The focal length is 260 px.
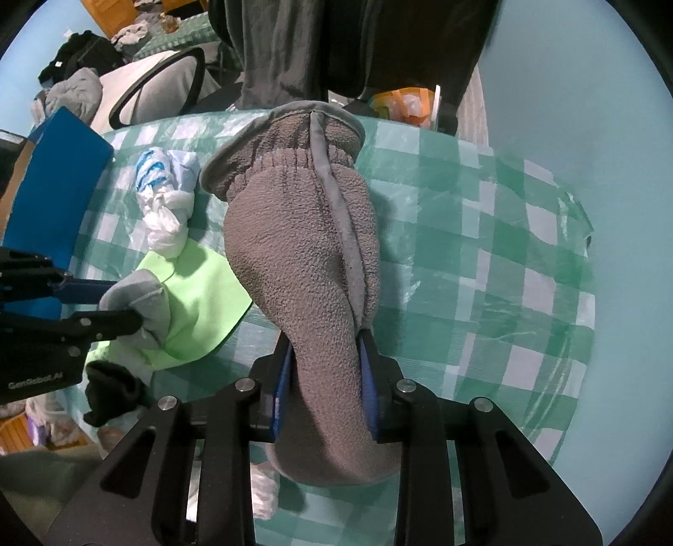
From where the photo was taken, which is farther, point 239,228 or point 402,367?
point 402,367

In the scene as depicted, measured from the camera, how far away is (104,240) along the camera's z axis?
0.201 metres

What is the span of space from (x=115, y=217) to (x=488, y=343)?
1.171ft

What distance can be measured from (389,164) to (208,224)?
148mm

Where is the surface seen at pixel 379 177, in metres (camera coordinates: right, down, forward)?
(0.039, -0.070, 0.180)

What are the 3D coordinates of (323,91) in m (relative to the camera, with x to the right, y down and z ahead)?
(-0.005, -0.348, 0.414)

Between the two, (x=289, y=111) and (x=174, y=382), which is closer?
(x=289, y=111)

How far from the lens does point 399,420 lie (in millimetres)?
65

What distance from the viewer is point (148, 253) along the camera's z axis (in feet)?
0.602

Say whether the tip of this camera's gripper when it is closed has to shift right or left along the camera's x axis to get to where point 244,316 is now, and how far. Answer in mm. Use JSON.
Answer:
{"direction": "left", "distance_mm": 57}

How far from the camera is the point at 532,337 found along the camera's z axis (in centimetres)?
14.3

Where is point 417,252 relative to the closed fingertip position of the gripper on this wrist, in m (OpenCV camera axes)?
(0.060, -0.050, 0.038)

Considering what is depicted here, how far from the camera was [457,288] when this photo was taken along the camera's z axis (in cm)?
15.9

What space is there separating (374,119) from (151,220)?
19.4cm

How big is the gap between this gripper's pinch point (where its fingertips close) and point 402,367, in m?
0.059

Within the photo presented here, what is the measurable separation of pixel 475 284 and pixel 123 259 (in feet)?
0.980

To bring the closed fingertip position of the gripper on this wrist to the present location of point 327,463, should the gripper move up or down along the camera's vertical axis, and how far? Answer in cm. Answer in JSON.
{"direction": "down", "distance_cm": 4.0}

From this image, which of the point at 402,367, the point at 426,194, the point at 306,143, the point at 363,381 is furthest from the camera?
the point at 426,194

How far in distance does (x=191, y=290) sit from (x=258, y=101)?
48.6 centimetres

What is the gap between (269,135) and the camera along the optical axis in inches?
4.26

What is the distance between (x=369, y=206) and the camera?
12.4cm

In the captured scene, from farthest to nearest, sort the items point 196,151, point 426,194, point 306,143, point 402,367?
1. point 196,151
2. point 426,194
3. point 402,367
4. point 306,143

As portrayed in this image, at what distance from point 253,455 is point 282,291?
0.456 ft

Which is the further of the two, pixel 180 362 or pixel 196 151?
pixel 196 151

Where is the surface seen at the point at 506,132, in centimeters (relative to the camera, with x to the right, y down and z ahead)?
(37.4, -28.8, 38.2)

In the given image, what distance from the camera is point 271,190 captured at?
10.6 centimetres

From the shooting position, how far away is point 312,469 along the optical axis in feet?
0.276
